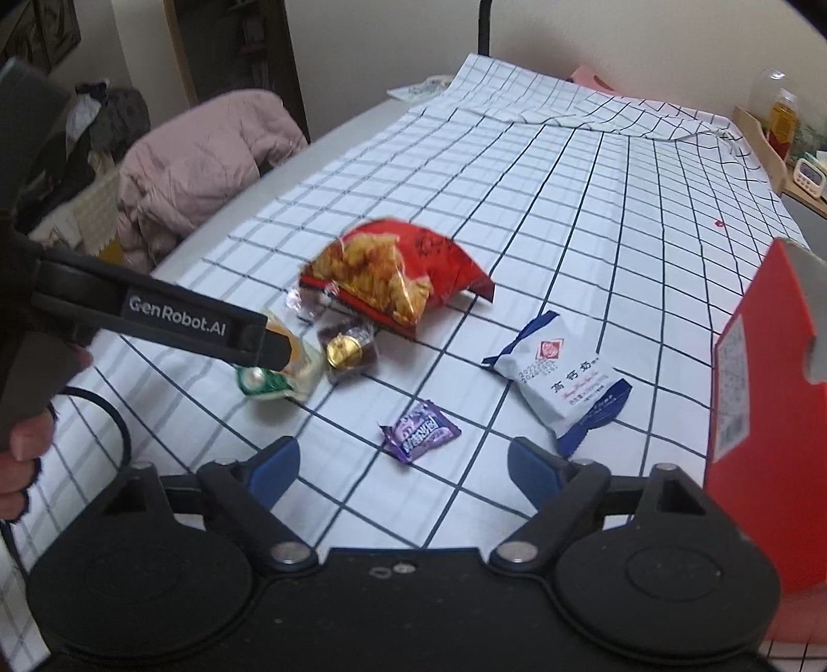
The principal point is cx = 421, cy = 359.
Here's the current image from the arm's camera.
Q: Give the position of the small purple wrapper in the camera frame (x right, y down, z forward), in mm.
A: (9, 41, 205)
Q: Give the green packet's coordinates in the camera frame, in mm, with axes x right, y down, z forward.
A: (-64, 17, 220)
